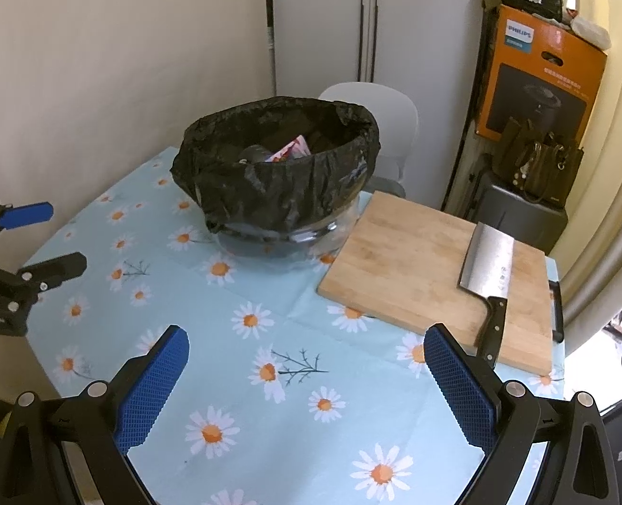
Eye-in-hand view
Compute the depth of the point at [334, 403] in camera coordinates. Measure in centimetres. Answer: 29.2 centimetres
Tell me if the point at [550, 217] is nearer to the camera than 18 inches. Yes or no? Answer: no
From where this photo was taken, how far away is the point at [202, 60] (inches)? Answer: 29.4 inches
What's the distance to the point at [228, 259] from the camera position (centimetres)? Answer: 43.8 centimetres
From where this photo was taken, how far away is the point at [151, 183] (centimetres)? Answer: 60.1 centimetres
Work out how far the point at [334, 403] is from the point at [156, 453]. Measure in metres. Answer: 0.212 metres
